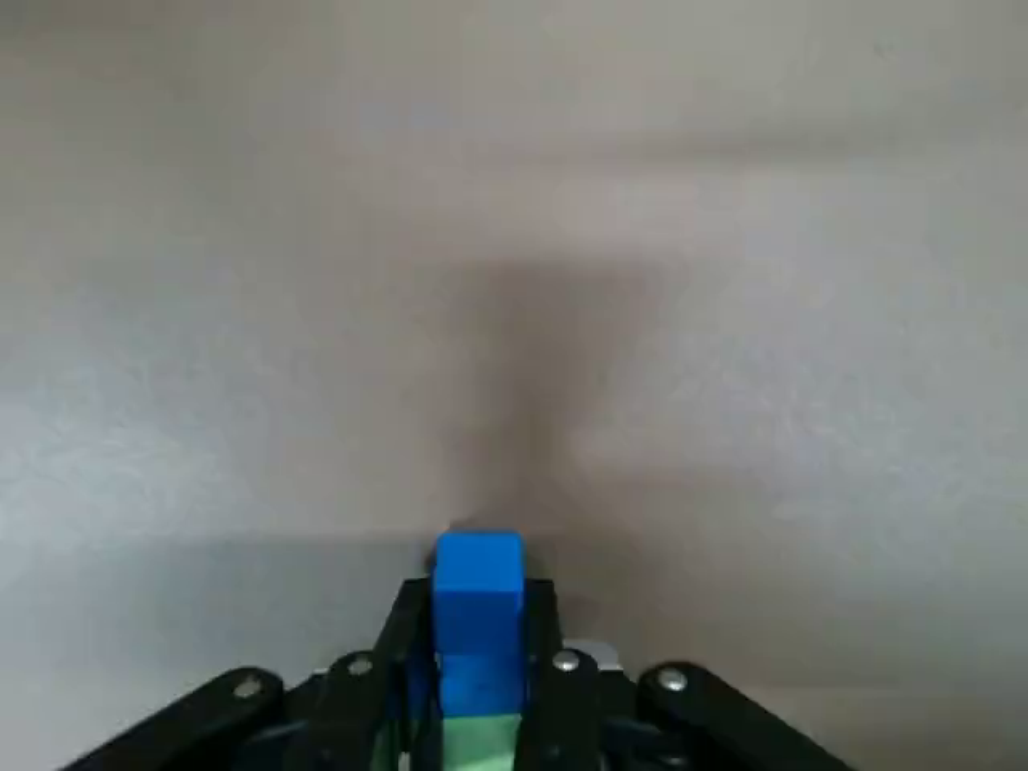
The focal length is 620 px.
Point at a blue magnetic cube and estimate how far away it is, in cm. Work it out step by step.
Location: (479, 566)
Opposite edges: (478, 532), (478, 654)
Size in pixels = 654 - 532 = 122 px
True size ≈ 2.6 cm
Distance = focal length × true size / size in pixels = 620 × 2.6 / 122 = 13.2 cm
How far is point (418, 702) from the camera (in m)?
0.127
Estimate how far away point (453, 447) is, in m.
0.143
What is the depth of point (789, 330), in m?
0.131
